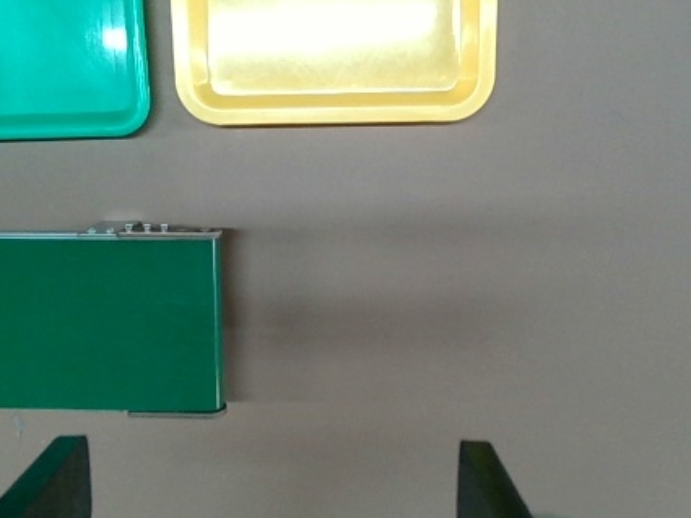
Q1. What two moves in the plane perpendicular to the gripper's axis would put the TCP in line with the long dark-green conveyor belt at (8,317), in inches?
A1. 9.6 in left; 2.2 in down.

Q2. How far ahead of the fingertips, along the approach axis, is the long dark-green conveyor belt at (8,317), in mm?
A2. 352 mm.

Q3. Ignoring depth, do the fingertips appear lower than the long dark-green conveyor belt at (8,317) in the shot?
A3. Yes.

